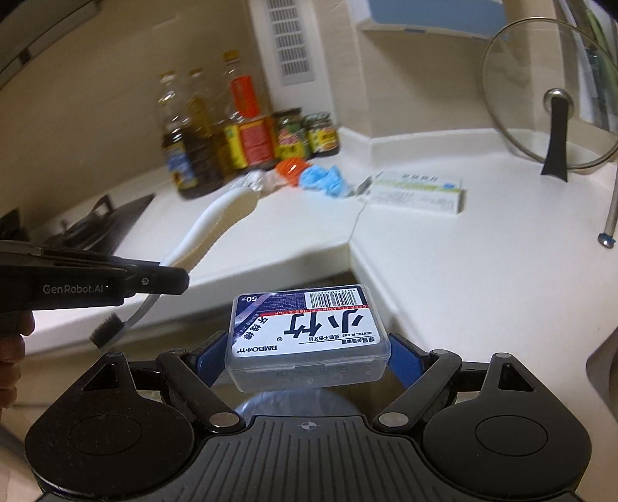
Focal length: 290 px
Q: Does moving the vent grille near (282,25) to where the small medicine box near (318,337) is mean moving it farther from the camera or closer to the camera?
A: Closer
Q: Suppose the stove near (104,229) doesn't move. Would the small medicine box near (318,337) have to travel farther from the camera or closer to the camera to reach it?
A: Farther
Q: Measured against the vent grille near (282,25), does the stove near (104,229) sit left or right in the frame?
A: Left
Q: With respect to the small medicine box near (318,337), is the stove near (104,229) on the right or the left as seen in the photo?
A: Left
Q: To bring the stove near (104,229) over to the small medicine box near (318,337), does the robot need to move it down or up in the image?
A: Down
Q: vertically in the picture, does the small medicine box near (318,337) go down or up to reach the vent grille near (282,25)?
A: Up
